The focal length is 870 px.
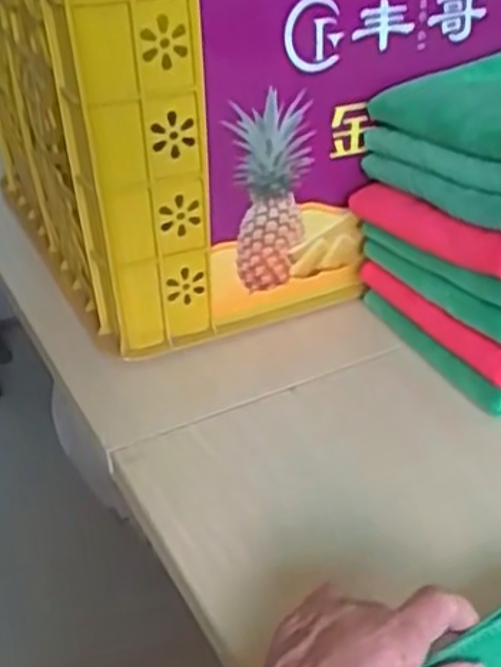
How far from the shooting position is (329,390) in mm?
628

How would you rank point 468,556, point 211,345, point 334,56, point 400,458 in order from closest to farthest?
1. point 468,556
2. point 400,458
3. point 334,56
4. point 211,345

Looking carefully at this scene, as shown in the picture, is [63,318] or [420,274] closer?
[420,274]

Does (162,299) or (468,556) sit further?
(162,299)

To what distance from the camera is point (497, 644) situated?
406mm

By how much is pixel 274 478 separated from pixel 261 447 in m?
0.034

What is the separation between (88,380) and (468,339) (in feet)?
0.908

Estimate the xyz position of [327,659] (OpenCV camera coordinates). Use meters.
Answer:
(0.032, 0.137, 0.363)

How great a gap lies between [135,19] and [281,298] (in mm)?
247

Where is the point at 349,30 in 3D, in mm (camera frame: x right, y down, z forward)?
(69, -210, 605)

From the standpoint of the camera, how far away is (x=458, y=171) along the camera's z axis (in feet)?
1.875

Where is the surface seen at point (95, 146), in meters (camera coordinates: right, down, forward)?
(-0.101, -0.122, 0.578)

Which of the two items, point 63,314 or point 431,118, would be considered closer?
point 431,118

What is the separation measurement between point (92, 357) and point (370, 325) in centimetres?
21.7

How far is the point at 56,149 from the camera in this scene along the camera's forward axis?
651mm

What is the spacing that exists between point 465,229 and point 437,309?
82mm

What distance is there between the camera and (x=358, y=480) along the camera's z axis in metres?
0.541

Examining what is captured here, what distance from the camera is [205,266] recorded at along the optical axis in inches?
25.68

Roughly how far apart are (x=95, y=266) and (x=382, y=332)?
227 mm

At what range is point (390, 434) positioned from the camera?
0.575 m

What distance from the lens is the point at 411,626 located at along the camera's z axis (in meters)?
0.371

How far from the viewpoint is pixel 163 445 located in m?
0.587

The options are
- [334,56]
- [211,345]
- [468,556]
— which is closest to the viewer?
[468,556]
